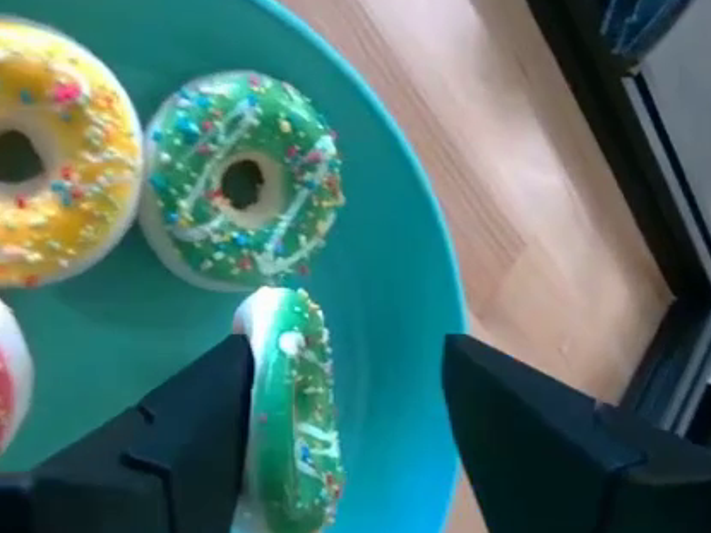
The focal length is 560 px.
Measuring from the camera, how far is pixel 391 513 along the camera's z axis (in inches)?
6.58

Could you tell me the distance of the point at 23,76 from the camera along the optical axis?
0.291 ft

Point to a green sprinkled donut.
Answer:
(298, 413)

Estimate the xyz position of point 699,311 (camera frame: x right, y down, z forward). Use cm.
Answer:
(16.3, 2.1, 27.9)

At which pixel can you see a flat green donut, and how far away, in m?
[244,182], 0.125 m

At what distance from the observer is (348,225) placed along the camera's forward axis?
154 millimetres

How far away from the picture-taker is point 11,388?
0.09 metres

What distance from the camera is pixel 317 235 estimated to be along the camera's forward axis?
129 mm

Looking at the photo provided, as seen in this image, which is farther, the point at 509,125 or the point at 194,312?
the point at 509,125

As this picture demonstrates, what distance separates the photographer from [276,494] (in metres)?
0.09

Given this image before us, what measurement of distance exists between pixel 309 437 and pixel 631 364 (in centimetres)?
22.0

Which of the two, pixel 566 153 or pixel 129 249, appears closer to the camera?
pixel 129 249

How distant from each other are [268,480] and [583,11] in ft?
0.65

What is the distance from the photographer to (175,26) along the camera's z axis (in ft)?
0.36

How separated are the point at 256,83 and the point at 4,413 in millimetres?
79

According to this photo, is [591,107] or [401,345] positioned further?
[591,107]

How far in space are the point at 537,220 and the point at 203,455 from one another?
0.18m

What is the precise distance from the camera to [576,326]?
0.24m

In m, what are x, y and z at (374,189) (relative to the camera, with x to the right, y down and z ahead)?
(0.005, -0.021, 0.151)
